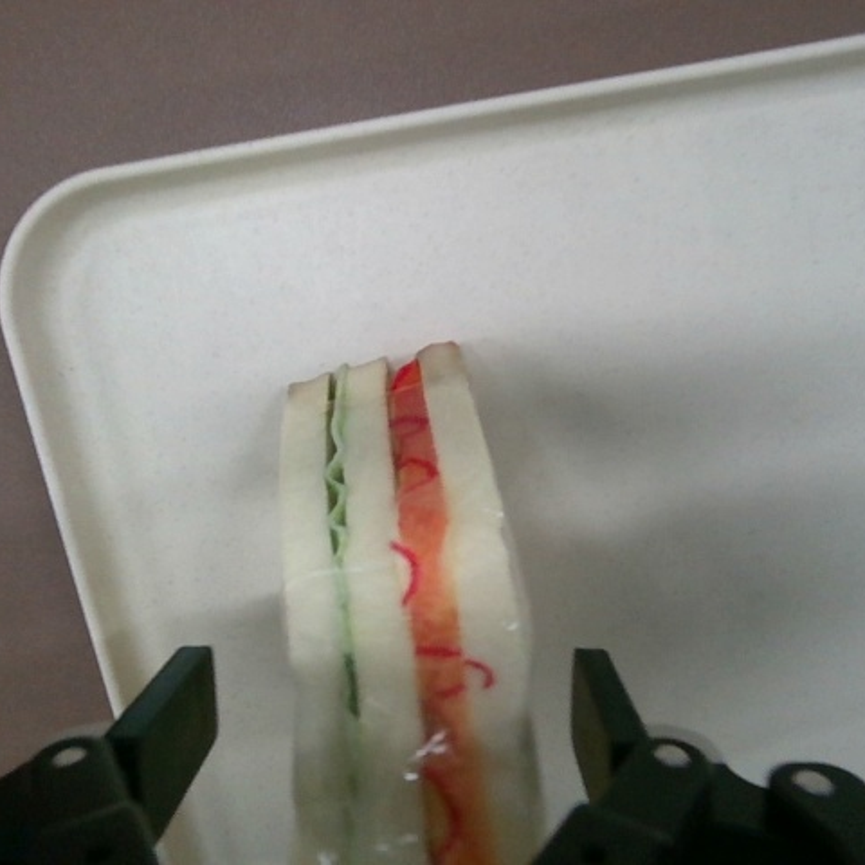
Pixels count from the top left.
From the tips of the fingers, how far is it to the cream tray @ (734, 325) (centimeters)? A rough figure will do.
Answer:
13
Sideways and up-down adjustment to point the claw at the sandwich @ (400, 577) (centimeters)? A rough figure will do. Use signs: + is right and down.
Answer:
(0, -3)
